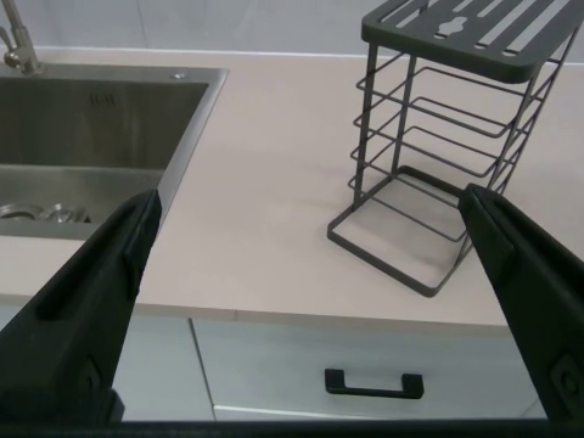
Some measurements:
What's the 3D distance pixel x=150, y=96 to pixel x=235, y=178? Reply in plain English.
That's roughly 30.7 centimeters.

Which one is farther, camera-wise: pixel x=312, y=102 or pixel x=552, y=167? Reply in plain English.
I'd go with pixel x=312, y=102.

From where the camera stands, is pixel x=95, y=147 or pixel x=235, y=178 closer? Reply in plain English.
Going with pixel x=235, y=178.

